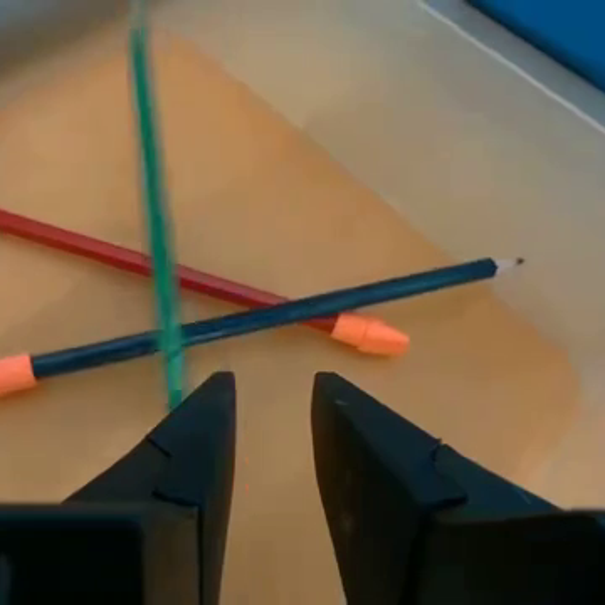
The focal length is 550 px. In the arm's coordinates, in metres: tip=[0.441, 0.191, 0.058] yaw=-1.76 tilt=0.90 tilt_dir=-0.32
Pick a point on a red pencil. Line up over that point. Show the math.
Red pencil: at (353, 328)
Where the gripper would land: (229, 477)
Offset right in the picture ≈ 0.039 m
Offset up in the picture ≈ 0.047 m
Picture right, in the arm's axes = (cos(yaw), sin(yaw)) = (cos(-1.76), sin(-1.76)) = (-0.188, -0.982)
Picture up, in the arm's axes = (-sin(yaw), cos(yaw)) = (0.982, -0.188)
Move = offset right × picture right + offset up × picture up = 0.039 × (-0.188, -0.982) + 0.047 × (0.982, -0.188) = (0.039, -0.047) m
New position = tip + move = (0.441, 0.191) + (0.039, -0.047) = (0.480, 0.144) m
Distance to move = √(0.039² + (-0.047)²) = 0.061 m
Already lined up (within 0.02 m)? 0.061 ≥ 0.02, so no
